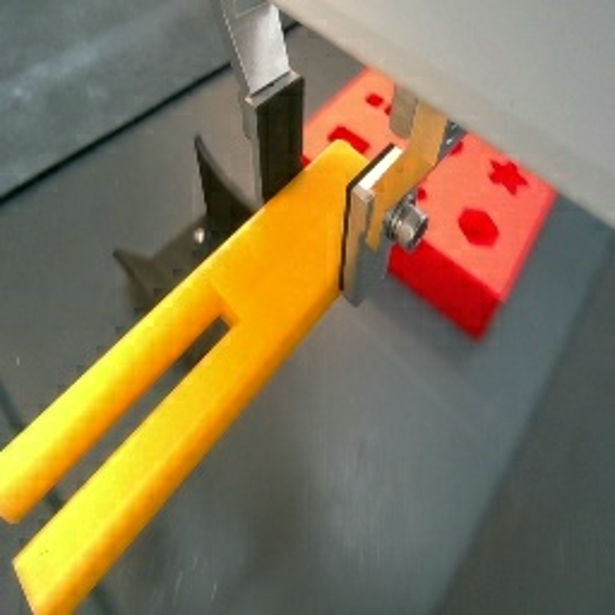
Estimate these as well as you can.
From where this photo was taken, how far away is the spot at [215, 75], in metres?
0.530 metres
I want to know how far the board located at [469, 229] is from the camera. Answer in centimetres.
35.1 centimetres
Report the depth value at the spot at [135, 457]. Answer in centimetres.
11.4 centimetres
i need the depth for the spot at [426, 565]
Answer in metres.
0.254 metres
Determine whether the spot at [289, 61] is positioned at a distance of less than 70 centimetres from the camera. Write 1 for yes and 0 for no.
1
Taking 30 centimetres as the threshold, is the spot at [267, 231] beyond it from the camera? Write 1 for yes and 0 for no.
0
